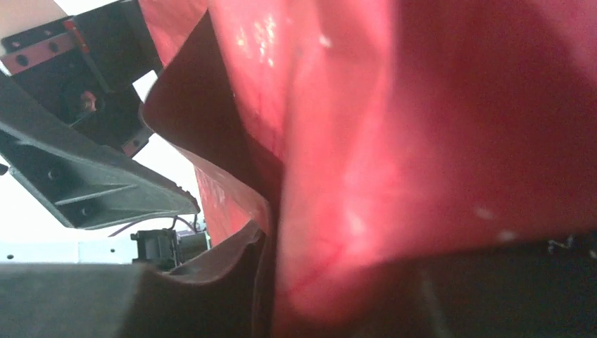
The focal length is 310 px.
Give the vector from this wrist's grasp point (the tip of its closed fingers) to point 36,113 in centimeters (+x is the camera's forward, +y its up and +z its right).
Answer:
(0.1, 4.7, -12.3)

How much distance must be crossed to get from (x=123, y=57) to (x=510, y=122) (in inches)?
9.43

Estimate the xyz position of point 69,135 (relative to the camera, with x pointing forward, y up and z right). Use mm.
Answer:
(156, 19, -119)

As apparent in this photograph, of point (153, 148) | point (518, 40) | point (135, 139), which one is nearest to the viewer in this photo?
point (518, 40)

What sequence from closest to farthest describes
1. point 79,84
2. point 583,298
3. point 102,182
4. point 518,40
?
point 583,298
point 518,40
point 102,182
point 79,84

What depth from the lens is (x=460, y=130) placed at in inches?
2.54

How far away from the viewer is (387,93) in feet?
0.222

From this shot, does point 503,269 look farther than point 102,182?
No

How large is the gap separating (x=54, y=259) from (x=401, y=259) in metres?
0.538

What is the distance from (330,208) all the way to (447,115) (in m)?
0.033

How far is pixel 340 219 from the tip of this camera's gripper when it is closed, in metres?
0.078

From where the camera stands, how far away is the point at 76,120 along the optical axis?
0.649 feet

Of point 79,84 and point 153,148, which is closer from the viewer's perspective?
point 79,84

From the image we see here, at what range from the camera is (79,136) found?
159mm

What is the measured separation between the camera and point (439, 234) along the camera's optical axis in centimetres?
6.6

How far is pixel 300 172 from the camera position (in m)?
0.082

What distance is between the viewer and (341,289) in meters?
0.074

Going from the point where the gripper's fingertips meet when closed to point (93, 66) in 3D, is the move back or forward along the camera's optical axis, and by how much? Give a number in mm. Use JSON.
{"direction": "forward", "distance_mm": 51}

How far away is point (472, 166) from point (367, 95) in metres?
0.027

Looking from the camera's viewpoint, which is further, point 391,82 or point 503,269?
point 391,82

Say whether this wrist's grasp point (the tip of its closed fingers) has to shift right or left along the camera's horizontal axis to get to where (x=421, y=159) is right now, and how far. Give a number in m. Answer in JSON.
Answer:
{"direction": "right", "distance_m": 0.034}

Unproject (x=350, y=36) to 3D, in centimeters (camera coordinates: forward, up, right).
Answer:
(7.0, 3.1, 1.2)

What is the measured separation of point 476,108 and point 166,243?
565 mm

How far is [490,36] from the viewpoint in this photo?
0.062 m

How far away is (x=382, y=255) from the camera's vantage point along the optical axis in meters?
0.070

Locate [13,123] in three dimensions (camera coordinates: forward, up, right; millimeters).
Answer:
(141, 23, -133)
